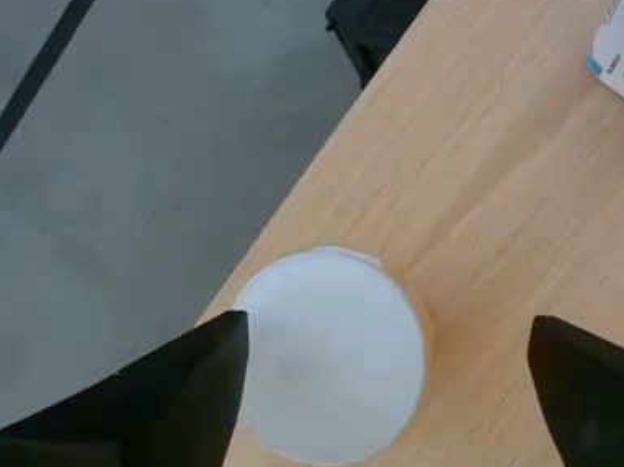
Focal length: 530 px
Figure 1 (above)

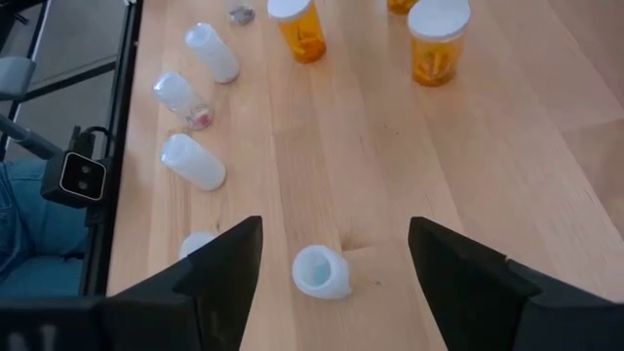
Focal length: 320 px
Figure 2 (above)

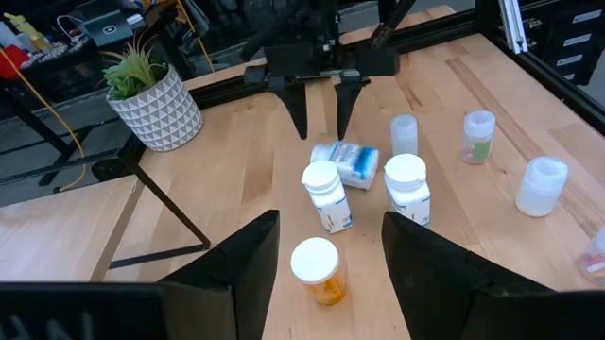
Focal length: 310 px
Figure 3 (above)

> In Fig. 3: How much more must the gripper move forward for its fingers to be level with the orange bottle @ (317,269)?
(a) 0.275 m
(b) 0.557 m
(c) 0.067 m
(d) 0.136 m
(d)
